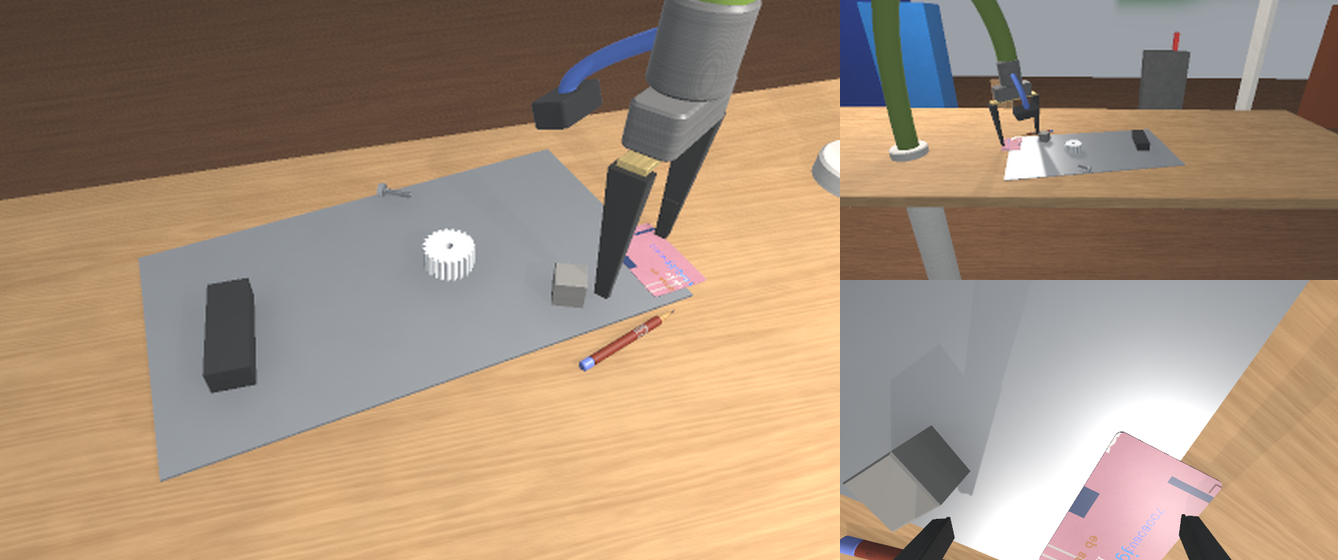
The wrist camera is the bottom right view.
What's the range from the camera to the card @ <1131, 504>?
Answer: The camera is 5.2 inches from the card @ <1131, 504>.
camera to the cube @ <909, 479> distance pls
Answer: I'd estimate 4.1 inches.
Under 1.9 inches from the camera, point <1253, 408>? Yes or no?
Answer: No
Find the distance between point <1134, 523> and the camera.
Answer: That's 5.3 inches.
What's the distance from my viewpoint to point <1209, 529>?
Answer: I'd estimate 5.4 inches.
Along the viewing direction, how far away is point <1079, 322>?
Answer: Close to 4.2 inches.
